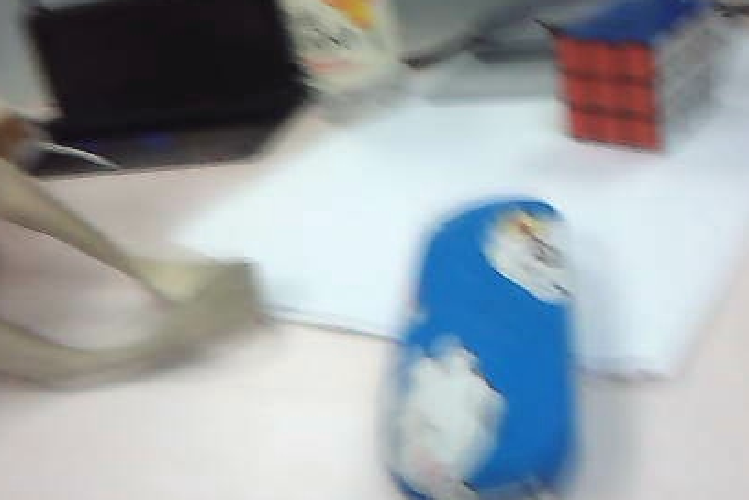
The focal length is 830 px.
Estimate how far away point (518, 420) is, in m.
0.25
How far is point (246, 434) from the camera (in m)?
0.32
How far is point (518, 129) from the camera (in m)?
0.48
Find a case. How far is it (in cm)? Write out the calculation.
Position in the image: (485, 355)
Endpoints: (393, 359), (577, 359)
Size in pixels = 577 - 393 = 184 px
Physical size ~ 6.3 cm
Depth = focal length * physical size / size in pixels = 830 * 6.3 / 184 = 28.4 cm
